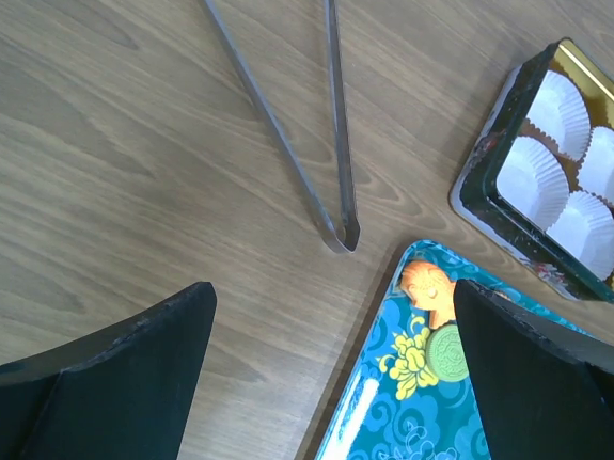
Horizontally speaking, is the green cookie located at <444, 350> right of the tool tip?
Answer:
Yes
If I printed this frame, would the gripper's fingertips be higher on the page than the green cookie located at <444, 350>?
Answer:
Yes
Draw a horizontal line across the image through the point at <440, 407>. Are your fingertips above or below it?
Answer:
Above
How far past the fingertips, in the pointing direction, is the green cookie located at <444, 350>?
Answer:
60 mm
